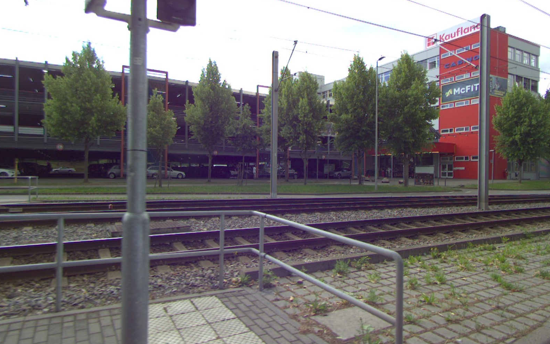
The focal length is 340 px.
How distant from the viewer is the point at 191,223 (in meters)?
8.17

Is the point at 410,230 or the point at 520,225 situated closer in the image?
the point at 410,230

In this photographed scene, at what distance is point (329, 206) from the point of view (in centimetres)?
1223

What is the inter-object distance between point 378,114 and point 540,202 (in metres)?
18.4

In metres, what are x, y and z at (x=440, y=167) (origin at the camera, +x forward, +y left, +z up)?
(60.34, -28.32, 0.77)

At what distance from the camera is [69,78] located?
85.4ft

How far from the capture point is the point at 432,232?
8011mm

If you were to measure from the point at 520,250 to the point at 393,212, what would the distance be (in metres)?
5.07

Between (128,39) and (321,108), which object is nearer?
(128,39)

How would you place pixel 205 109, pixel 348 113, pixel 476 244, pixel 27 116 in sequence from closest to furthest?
pixel 476 244 → pixel 205 109 → pixel 348 113 → pixel 27 116

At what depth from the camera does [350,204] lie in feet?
41.7

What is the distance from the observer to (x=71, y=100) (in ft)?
81.2

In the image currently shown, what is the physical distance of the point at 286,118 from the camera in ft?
106

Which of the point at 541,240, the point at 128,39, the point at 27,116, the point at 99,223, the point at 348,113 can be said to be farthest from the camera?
the point at 27,116

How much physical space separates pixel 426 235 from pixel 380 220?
7.25ft

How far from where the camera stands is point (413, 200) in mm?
16434

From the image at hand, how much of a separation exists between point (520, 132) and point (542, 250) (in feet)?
150

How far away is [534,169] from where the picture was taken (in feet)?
203

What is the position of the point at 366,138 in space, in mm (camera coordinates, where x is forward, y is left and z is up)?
(34285, -8957, 3174)

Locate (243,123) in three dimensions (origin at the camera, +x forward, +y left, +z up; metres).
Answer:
(27.46, 2.59, 3.81)

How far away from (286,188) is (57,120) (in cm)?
1895

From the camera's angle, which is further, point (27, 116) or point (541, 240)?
point (27, 116)

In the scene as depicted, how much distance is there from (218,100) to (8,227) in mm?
25134
